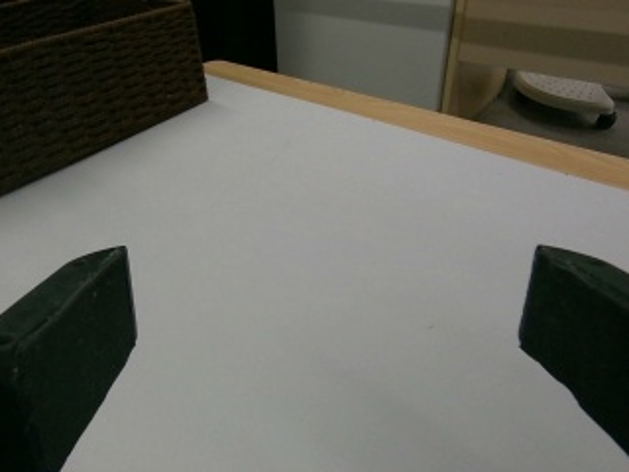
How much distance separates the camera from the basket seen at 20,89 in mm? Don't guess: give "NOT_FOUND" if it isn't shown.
380 mm, roughly.
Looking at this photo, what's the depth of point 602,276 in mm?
Maybe 79 mm.
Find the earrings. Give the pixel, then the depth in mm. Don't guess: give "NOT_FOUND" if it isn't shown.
NOT_FOUND
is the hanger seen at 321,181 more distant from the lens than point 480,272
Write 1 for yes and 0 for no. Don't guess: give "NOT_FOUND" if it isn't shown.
NOT_FOUND
